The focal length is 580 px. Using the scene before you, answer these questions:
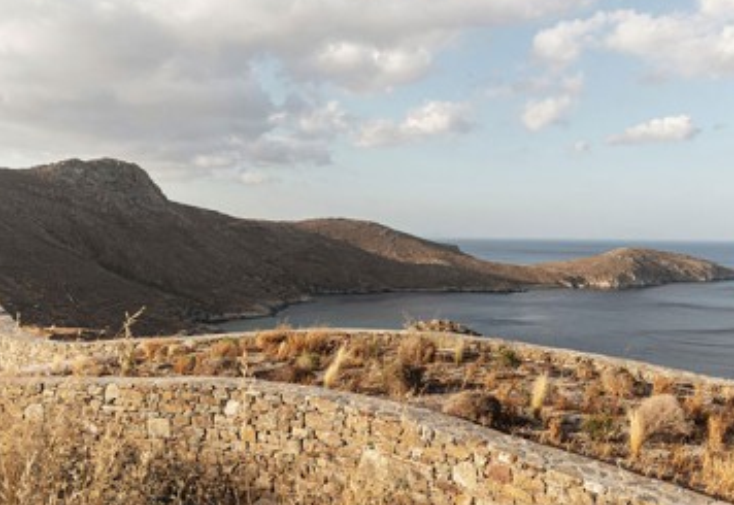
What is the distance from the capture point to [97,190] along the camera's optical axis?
66.7m

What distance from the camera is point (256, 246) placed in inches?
2952

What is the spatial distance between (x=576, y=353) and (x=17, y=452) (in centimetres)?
876

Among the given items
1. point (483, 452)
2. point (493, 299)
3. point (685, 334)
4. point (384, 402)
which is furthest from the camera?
point (493, 299)

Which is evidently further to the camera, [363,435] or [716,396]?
[716,396]

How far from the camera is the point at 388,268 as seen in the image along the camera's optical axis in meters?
78.5

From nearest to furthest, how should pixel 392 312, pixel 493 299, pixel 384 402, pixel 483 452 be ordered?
pixel 483 452 < pixel 384 402 < pixel 392 312 < pixel 493 299

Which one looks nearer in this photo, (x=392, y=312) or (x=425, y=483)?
(x=425, y=483)

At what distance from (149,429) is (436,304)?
59.5m

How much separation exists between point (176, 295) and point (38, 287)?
45.5 ft

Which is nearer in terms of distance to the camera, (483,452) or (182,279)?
(483,452)

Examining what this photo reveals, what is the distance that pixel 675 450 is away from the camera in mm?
6281

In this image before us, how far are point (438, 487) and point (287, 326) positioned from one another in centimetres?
613

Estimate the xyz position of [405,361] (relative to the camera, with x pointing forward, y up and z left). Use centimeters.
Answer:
(940, -180, -64)

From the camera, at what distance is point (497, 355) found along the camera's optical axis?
9975 mm

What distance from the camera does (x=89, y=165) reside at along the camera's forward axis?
233 feet

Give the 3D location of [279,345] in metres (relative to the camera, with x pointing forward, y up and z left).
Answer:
(10.36, -1.68, 1.54)

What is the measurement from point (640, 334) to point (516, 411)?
4183cm

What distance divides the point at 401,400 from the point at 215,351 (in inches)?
154

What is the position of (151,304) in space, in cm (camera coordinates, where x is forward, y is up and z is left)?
(4675, -424, 1709)

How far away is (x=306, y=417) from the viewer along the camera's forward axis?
6.44m

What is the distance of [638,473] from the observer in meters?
5.40

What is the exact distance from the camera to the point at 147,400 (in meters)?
7.06
